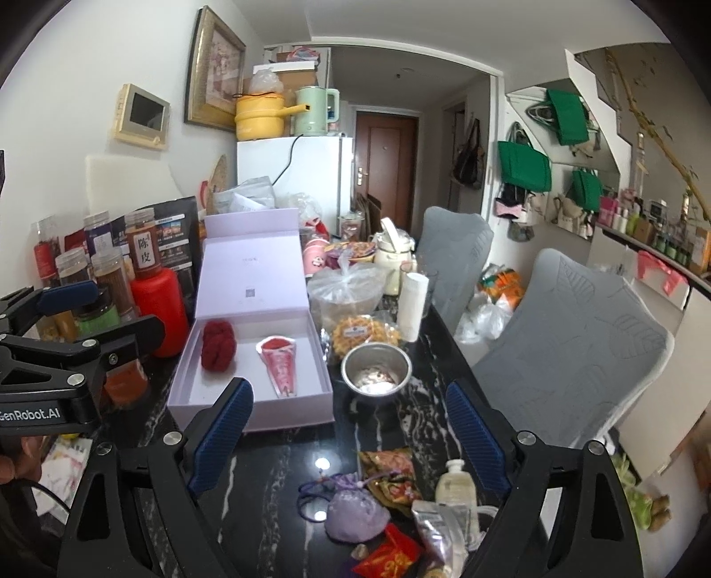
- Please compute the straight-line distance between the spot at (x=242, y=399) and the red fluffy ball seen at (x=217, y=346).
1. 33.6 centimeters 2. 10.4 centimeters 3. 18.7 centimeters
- 1
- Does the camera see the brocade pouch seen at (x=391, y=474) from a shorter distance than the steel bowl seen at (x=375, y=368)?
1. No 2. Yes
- 2
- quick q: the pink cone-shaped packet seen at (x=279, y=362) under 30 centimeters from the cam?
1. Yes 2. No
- 2
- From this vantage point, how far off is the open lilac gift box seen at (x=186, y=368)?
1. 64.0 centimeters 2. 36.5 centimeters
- 2
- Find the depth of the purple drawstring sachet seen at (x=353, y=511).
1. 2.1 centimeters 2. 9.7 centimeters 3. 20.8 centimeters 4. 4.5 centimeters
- 3
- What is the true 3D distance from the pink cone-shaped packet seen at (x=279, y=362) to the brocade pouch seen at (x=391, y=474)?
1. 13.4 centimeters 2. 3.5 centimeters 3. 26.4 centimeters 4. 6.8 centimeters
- 3
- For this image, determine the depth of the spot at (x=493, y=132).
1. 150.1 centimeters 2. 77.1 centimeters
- 1
